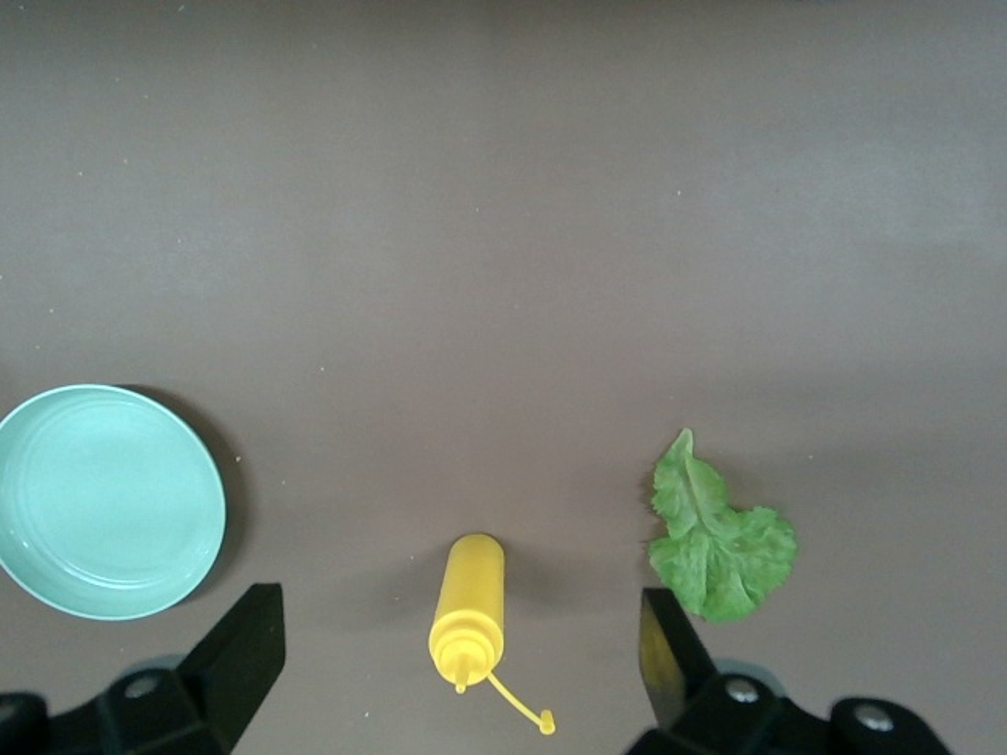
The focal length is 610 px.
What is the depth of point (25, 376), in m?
0.499
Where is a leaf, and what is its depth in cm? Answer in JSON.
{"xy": [721, 557], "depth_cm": 50.9}
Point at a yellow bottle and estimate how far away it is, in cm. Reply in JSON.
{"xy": [466, 633], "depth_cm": 37.3}
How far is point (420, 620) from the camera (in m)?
0.528
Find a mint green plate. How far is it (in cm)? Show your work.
Location: (110, 483)
Edges: (112, 387), (112, 618)
Size in pixels = 618 − 387 = 231 px
Actual size ≈ 19.6 cm
Depth = focal length × actual size ÷ size in pixels = 610 × 19.6 ÷ 231 = 51.8 cm
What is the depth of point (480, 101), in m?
0.465
